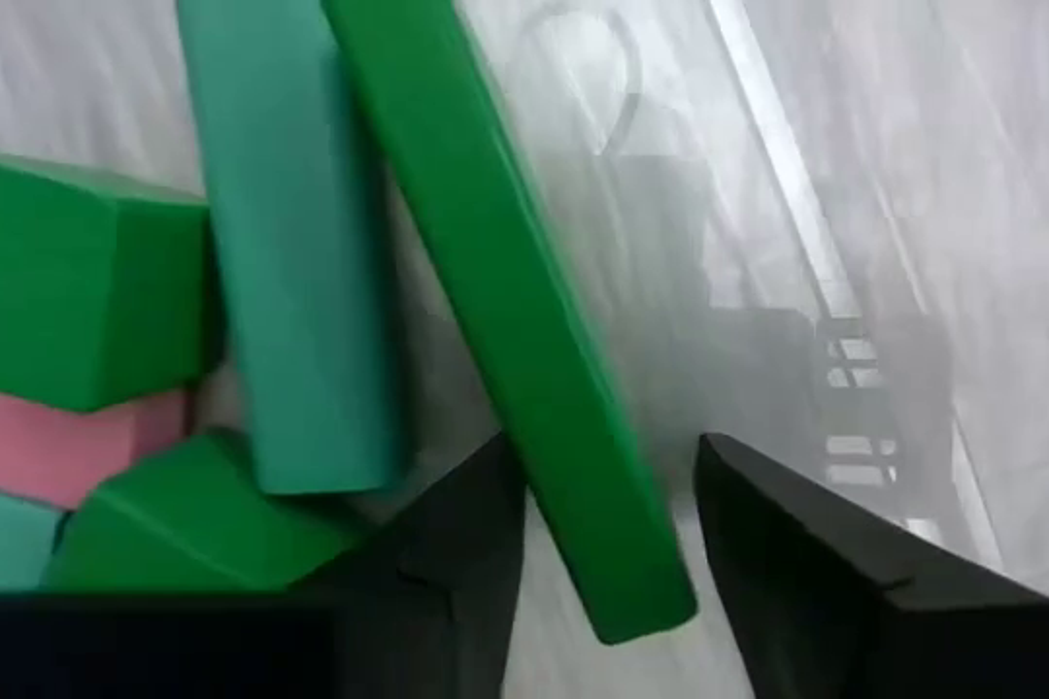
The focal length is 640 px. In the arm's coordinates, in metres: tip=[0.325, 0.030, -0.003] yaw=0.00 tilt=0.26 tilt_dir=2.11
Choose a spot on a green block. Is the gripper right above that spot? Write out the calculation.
Green block: at (74, 313)
Spot straight below the gripper: (611, 458)
Offset right in the picture ≈ -0.067 m
Offset up in the picture ≈ 0.027 m
Picture right, in the arm's axes = (cos(yaw), sin(yaw)) = (cos(0.00), sin(0.00)) = (1.000, 0.000)
Picture up, in the arm's axes = (-sin(yaw), cos(yaw)) = (0.000, 1.000)
Move = offset right × picture right + offset up × picture up = -0.067 × (1.000, 0.000) + 0.027 × (0.000, 1.000) = (-0.067, 0.027) m
New position = tip + move = (0.325, 0.030) + (-0.067, 0.027) = (0.258, 0.057) m
Length of the move = √((-0.067)² + 0.027²) = 0.072 m
Lined up (within 0.02 m)? 0.072 ≥ 0.02, so no
